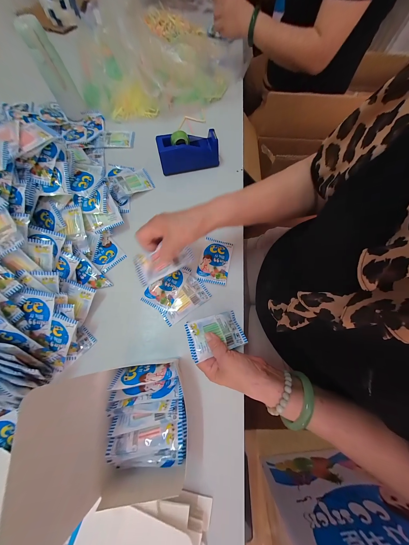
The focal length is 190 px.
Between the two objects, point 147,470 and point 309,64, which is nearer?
point 147,470

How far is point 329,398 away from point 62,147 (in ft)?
2.142

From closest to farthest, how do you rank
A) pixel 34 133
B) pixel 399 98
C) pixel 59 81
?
pixel 399 98
pixel 34 133
pixel 59 81

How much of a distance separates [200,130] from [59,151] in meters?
0.396

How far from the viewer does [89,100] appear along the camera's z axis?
1.899 feet

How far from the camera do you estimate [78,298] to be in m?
0.360

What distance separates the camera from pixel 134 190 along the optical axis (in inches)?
18.01

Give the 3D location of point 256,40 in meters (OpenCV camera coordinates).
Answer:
(0.149, -0.658, 0.534)

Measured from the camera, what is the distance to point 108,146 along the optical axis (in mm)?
523

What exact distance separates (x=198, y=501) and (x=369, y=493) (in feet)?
1.086

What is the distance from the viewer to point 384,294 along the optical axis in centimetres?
18.0

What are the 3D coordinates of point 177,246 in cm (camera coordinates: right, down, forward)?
(-4.2, -4.1, 30.0)

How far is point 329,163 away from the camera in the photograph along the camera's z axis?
269mm

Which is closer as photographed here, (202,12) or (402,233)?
(402,233)

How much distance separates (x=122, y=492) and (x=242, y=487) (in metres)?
0.430

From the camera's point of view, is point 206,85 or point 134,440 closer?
point 134,440

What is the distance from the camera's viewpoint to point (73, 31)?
74.5cm

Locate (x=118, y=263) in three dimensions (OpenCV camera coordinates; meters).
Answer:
(-0.187, -0.020, 0.409)

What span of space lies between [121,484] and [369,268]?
1.253 feet

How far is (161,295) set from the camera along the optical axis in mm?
379

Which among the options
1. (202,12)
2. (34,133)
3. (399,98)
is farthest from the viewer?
(202,12)

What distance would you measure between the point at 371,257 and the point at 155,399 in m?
0.317
